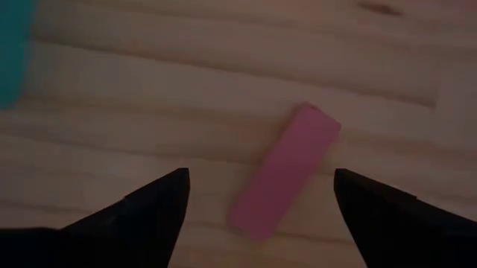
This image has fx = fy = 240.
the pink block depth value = 0.136 m
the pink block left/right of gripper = right
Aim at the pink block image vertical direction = down
